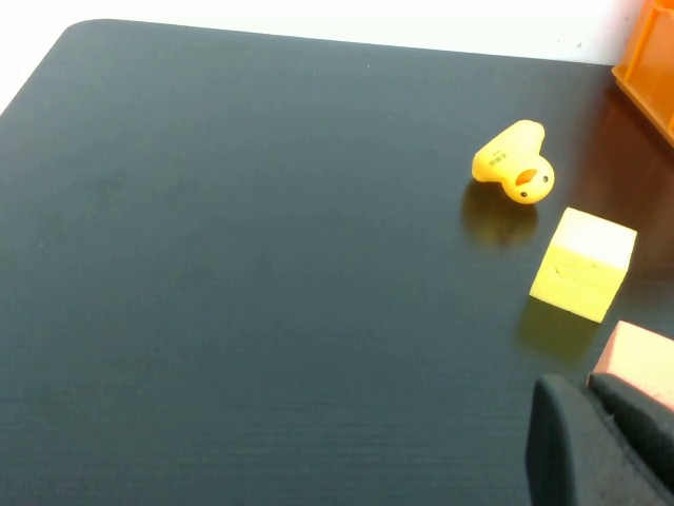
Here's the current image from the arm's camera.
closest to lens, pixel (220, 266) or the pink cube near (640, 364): the pink cube near (640, 364)
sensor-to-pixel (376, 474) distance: 25cm
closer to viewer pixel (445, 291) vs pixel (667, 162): pixel (445, 291)
